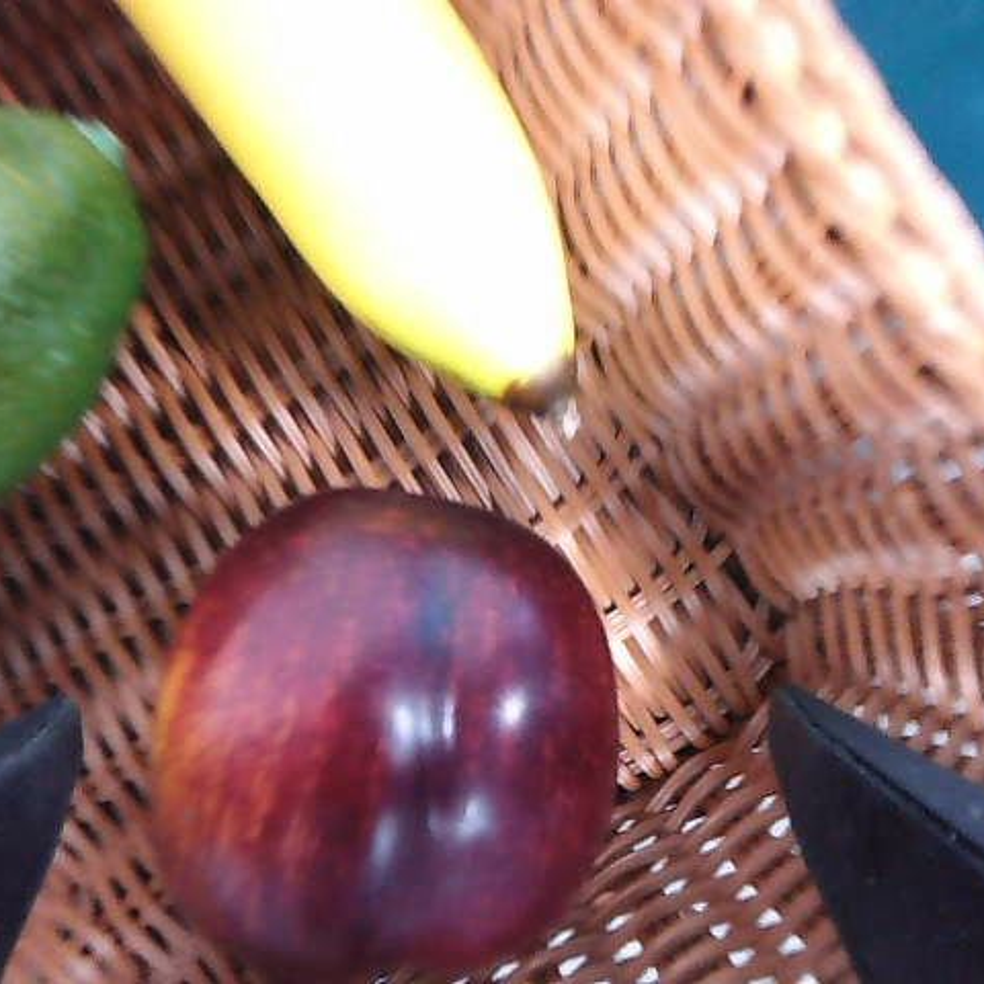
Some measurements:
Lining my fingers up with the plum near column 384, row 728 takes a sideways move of 0.006m to the left.
